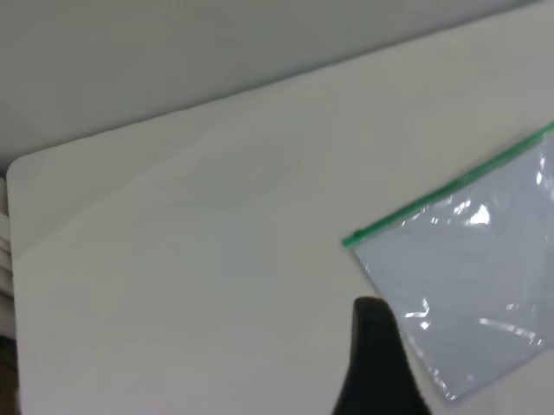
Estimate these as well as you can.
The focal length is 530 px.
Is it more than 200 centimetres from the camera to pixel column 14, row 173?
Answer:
no
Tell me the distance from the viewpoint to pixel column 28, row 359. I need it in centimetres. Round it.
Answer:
Estimated at 69 centimetres.
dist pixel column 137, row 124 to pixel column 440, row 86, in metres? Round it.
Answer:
Best guess: 0.46 metres.
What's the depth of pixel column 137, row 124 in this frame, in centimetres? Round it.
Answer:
Maybe 82 centimetres.
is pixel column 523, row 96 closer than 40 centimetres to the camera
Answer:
no
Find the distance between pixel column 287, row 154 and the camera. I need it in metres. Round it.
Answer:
The camera is 0.77 metres from pixel column 287, row 154.
